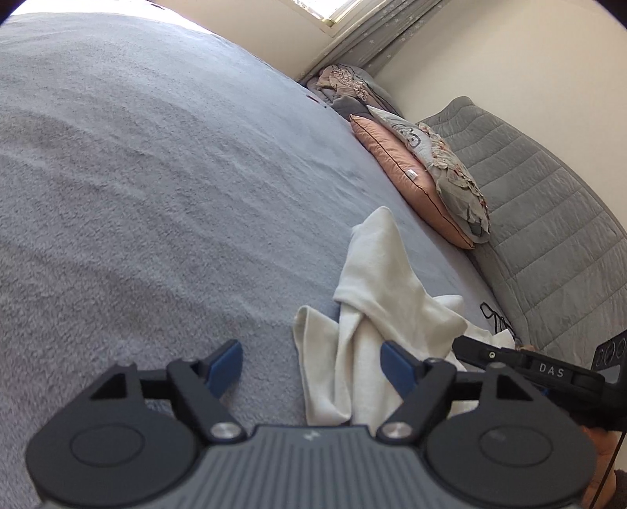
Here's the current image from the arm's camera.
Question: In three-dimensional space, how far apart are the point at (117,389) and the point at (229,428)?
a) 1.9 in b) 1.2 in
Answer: a

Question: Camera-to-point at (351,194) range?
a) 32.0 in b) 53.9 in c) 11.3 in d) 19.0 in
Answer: d

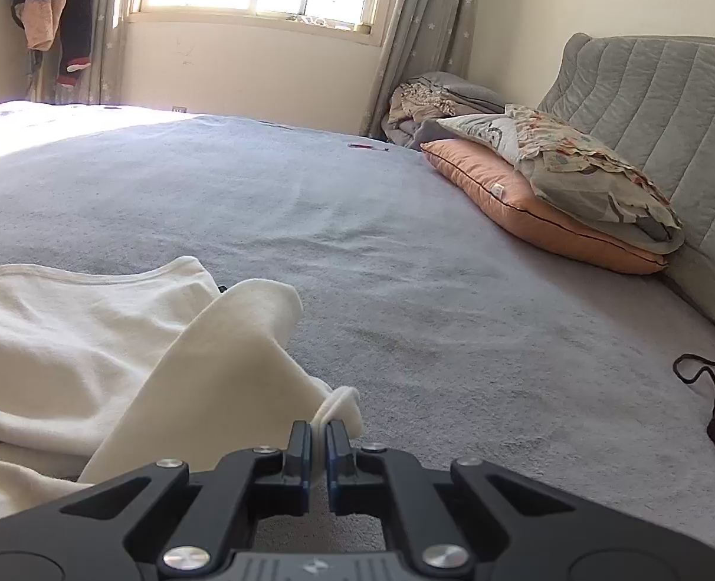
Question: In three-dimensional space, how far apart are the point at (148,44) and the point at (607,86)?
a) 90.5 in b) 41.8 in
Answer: a

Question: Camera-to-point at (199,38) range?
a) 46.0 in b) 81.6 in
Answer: b

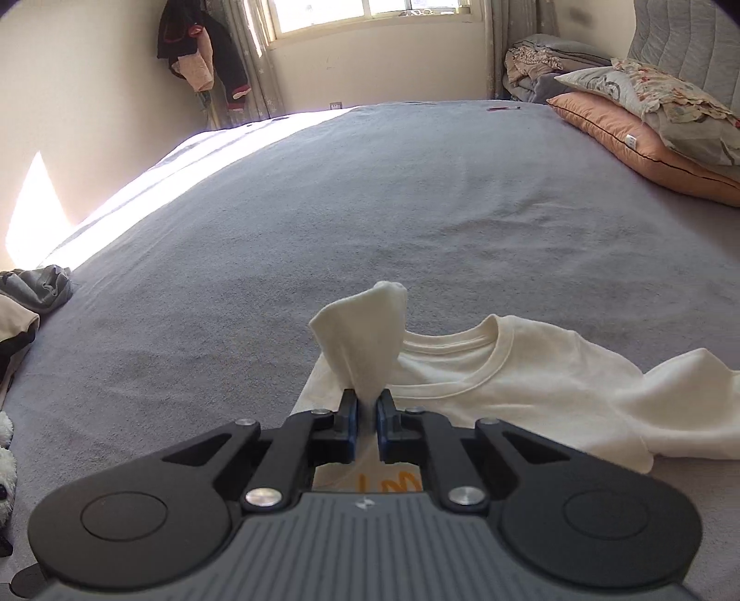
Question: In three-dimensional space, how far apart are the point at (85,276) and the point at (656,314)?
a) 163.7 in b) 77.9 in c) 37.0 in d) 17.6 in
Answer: c

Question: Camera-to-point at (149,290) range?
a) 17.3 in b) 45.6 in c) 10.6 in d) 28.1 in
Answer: a

